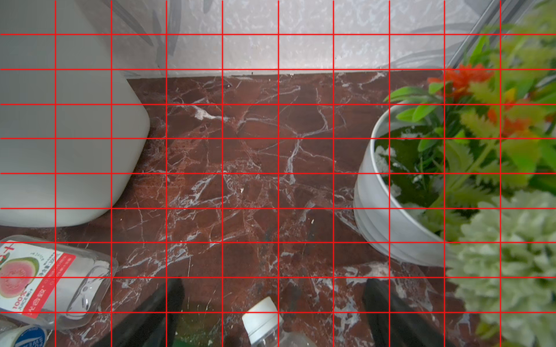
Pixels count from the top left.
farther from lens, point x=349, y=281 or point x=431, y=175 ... point x=349, y=281
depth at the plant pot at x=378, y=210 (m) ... 0.151
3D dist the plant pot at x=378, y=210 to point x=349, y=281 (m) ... 0.101
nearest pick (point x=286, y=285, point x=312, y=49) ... point x=286, y=285
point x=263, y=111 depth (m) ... 0.340
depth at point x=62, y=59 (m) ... 0.193
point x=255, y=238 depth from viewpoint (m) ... 0.239
